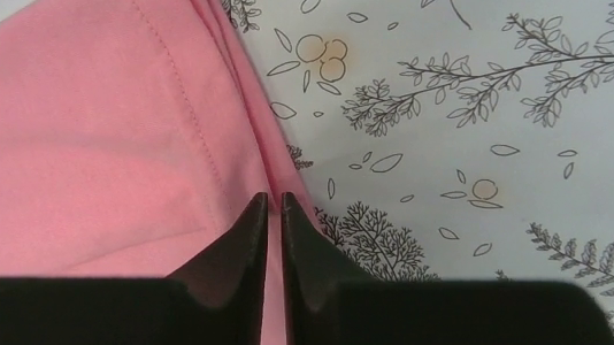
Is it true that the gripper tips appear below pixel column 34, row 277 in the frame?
No
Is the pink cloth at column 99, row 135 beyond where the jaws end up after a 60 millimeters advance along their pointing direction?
No
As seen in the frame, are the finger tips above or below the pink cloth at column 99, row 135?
Below
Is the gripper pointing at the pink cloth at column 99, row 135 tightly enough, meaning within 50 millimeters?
No
